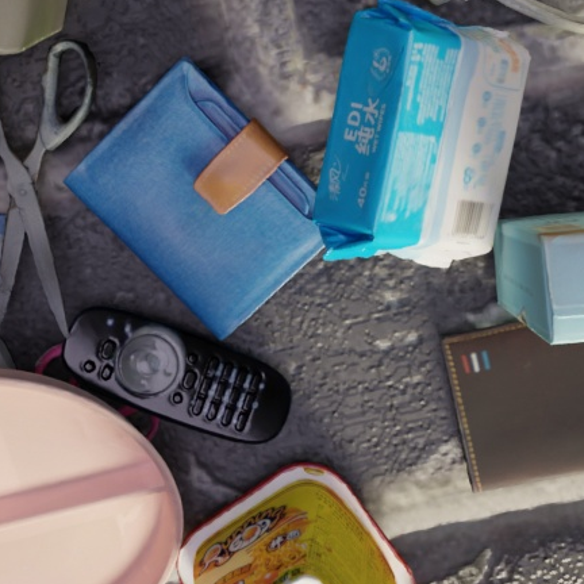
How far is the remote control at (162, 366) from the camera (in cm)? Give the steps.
Opposite edges: (64, 338), (288, 413)
Actual size parallel to the image plane ≈ 13.6 cm
Size in pixels = √((288 − 64)² + (413 − 338)²) = 236 px
Focal length ≈ 1240 px
Depth = focal length × actual size ÷ size in pixels = 1240 × 13.6 ÷ 236 = 71.5 cm
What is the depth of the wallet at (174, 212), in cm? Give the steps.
Opposite edges: (122, 119), (285, 285)
Actual size parallel to the image plane ≈ 13.1 cm
Size in pixels = √((285 − 122)² + (285 − 119)²) = 233 px
Depth = focal length × actual size ÷ size in pixels = 1240 × 13.1 ÷ 233 = 69.7 cm
